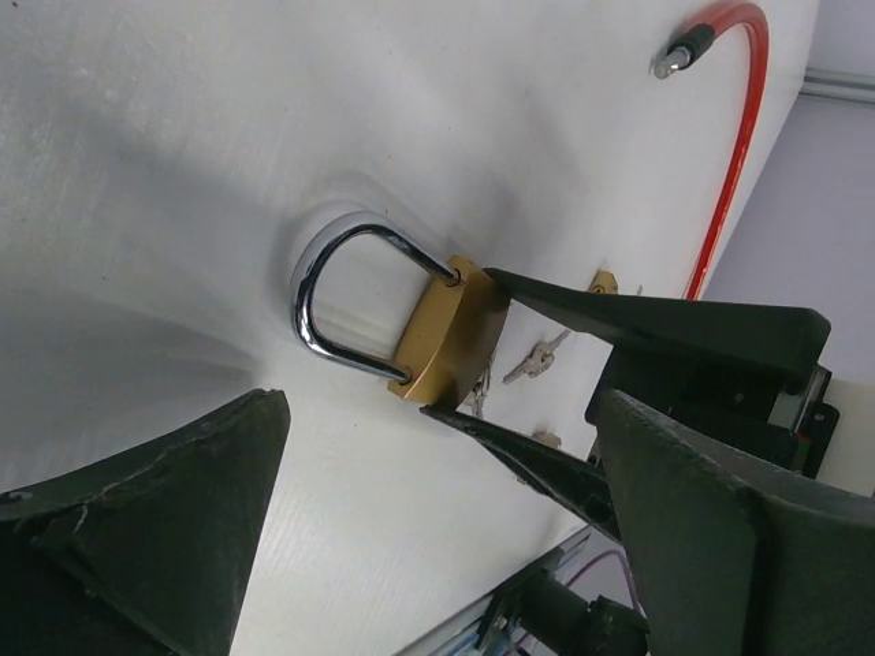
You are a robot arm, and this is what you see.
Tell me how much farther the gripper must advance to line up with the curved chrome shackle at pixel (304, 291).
That'd be 0.024 metres.
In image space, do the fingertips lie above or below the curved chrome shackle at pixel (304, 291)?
The fingertips appear below the curved chrome shackle at pixel (304, 291) in the 2D image.
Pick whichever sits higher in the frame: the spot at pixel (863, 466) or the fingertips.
In the frame, the fingertips appear higher than the spot at pixel (863, 466).
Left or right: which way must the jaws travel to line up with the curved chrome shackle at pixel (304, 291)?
left
